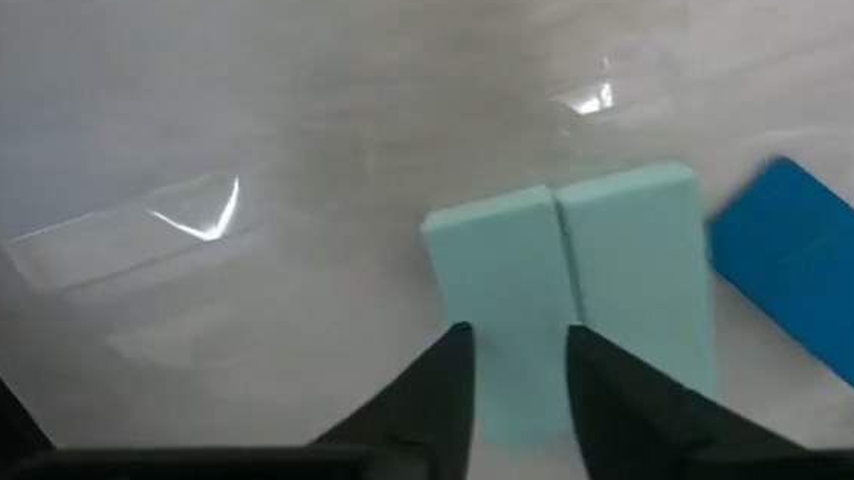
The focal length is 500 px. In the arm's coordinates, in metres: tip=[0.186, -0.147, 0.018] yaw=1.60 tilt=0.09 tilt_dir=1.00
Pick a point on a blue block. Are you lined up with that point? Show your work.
Blue block: at (824, 309)
Spot straight below the gripper: (515, 323)
Gap right in the image ~ 0.083 m
Gap up in the image ~ -0.003 m
Image right, in the arm's axes = (cos(yaw), sin(yaw)) = (cos(1.60), sin(1.60)) = (-0.029, 1.000)
Image up, in the arm's axes = (-sin(yaw), cos(yaw)) = (-1.000, -0.029)
Move = gap right * image right + gap up * image up = 0.083 * (-0.029, 1.000) + (-0.003) * (-1.000, -0.029) = (0.001, 0.083) m
Target = tip + move = (0.186, -0.147) + (0.001, 0.083) = (0.187, -0.064) m
Distance to move = sqrt(0.001**2 + 0.083**2) = 0.083 m
Lined up (within 0.02 m)? 0.083 >= 0.02, so no
